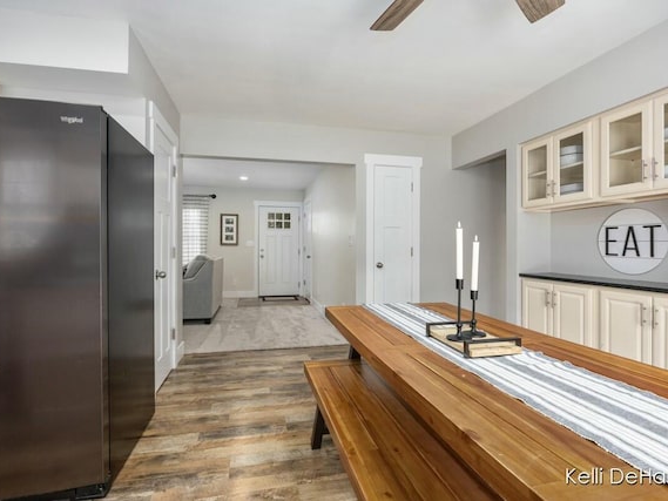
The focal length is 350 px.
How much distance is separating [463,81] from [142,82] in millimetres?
2260

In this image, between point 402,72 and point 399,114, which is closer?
point 402,72

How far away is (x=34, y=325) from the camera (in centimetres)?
136

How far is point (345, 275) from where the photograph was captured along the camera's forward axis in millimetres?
4303

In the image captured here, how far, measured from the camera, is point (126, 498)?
58.4 inches

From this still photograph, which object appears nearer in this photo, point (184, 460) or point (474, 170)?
point (184, 460)

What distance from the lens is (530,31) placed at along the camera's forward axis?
6.64ft

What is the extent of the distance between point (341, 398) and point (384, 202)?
8.57 feet

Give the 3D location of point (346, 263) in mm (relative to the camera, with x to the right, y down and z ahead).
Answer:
(156, 158, 4276)

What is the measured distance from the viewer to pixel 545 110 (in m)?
2.77

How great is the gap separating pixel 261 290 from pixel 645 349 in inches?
250

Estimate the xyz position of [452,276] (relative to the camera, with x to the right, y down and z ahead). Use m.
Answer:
(1.36, 0.29, 3.98)

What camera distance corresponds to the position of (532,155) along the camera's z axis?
2.98m

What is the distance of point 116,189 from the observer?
1.59 metres

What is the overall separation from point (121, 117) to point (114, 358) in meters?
1.56

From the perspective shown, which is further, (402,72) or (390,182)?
(390,182)

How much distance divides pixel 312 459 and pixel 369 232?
95.8 inches

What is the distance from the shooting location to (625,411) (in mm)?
753

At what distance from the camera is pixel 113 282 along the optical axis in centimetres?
155

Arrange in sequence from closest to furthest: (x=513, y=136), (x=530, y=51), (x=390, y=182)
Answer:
1. (x=530, y=51)
2. (x=513, y=136)
3. (x=390, y=182)

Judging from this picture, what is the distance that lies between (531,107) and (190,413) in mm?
3479

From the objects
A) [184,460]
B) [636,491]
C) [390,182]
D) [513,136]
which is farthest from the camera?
[390,182]

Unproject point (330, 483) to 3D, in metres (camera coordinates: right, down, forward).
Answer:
(-0.02, 1.07, 1.58)
